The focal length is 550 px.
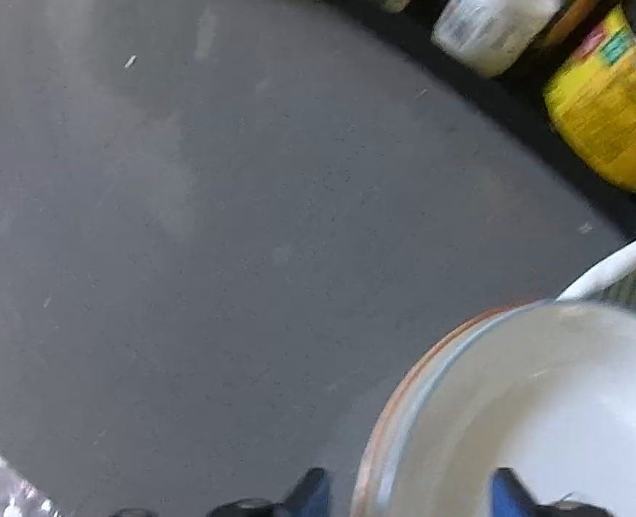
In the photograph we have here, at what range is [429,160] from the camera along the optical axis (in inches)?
11.63

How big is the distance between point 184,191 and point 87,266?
5.7cm

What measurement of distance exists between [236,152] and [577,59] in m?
0.201

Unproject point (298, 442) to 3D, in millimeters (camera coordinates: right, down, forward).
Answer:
(-9, 75, 215)

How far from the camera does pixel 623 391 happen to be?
0.206 metres

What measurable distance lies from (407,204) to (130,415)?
168 mm

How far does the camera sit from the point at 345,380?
23.1cm

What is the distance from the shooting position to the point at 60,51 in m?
0.273

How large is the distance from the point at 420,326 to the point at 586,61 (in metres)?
0.182

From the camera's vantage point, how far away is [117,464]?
0.196m

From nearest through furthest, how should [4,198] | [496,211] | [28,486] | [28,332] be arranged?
[28,486], [28,332], [4,198], [496,211]

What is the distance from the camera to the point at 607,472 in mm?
194

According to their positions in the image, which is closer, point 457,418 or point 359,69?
point 457,418

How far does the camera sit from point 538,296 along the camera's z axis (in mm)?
275

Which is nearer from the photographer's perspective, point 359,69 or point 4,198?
point 4,198

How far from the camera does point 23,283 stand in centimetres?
21.8

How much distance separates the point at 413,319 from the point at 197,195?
117 mm

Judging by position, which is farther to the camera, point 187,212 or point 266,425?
point 187,212

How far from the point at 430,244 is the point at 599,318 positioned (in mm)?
94

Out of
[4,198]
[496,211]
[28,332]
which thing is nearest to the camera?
[28,332]

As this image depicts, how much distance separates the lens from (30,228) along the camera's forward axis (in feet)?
0.749

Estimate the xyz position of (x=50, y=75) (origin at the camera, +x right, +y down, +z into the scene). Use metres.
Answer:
(-0.150, -0.105, 0.266)

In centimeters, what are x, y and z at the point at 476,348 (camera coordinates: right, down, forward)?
(5.9, 3.3, 19.5)
